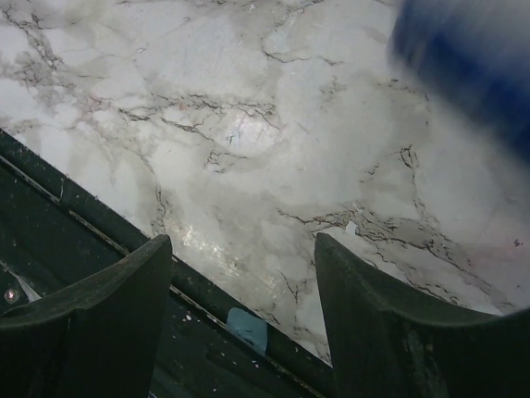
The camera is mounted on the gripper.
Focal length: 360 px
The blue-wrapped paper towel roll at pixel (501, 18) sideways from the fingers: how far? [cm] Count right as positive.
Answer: +14.1
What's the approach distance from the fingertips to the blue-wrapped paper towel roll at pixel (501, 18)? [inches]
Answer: 4.7
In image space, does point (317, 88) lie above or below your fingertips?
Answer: above
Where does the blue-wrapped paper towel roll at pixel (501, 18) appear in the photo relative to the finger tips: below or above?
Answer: above
